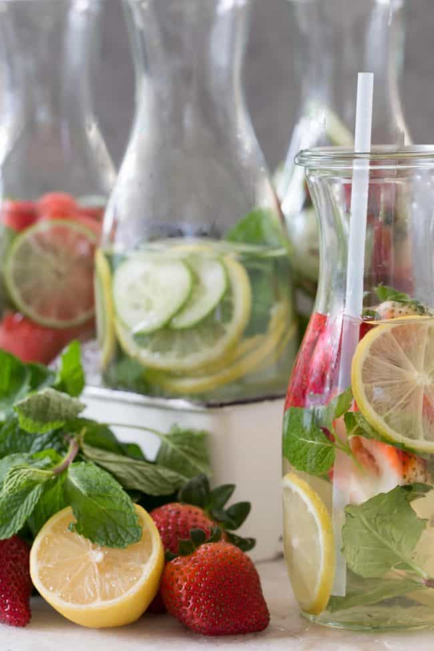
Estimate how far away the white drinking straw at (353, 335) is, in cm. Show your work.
Edges: (366, 71), (336, 592)
True span ≈ 20.5 cm
Span in the image = √((366 - 336)² + (592 - 71)²) = 522 px
Focal length ≈ 1780 px
Depth = focal length · true span / span in the image = 1780 · 20.5 / 522 = 69.9 cm
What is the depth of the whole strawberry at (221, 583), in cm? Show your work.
Edges: (160, 589), (262, 590)
True span ≈ 4.1 cm
Span in the image = √((262 - 160)² + (590 - 589)²) = 102 px
Depth = focal length · true span / span in the image = 1780 · 4.1 / 102 = 71.5 cm
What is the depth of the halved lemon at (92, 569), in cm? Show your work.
Edges: (29, 565), (164, 565)
True span ≈ 5.4 cm
Span in the image = 164 - 29 = 135 px
Depth = focal length · true span / span in the image = 1780 · 5.4 / 135 = 71.2 cm
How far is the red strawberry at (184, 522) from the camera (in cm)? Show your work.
Edges: (162, 544), (214, 522)
True span ≈ 2.3 cm
Span in the image = √((214 - 162)² + (544 - 522)²) = 56 px
Depth = focal length · true span / span in the image = 1780 · 2.3 / 56 = 73.1 cm
